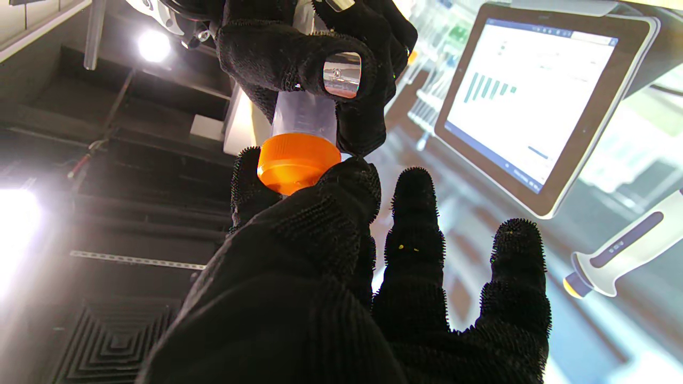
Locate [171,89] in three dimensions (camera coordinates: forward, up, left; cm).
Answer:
(422.6, 148.2, 243.0)

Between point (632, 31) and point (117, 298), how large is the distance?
2.660 meters

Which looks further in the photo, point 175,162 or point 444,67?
point 175,162

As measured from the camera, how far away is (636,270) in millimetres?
448

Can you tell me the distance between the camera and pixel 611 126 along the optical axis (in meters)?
0.513

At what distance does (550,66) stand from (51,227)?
11.723 feet

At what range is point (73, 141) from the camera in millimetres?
3034

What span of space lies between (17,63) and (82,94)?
2.492ft

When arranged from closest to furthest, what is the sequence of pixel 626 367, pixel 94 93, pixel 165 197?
pixel 626 367
pixel 165 197
pixel 94 93

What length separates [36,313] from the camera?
1972mm

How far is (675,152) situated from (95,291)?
3.086m

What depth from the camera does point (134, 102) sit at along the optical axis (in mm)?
4196

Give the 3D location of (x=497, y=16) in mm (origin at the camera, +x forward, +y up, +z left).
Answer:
(754, 455, -415)

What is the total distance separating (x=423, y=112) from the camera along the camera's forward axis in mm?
893

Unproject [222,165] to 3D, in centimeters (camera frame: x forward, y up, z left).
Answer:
(391.1, 34.5, 155.1)

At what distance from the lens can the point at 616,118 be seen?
1.676 ft

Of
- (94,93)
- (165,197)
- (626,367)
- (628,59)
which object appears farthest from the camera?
(94,93)

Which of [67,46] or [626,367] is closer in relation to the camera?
[626,367]

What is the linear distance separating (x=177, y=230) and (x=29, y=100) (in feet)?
7.894

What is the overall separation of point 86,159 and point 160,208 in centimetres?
89.4

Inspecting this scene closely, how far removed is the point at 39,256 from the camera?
2291 mm

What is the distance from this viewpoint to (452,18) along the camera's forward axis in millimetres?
878

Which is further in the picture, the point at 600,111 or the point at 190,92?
the point at 190,92
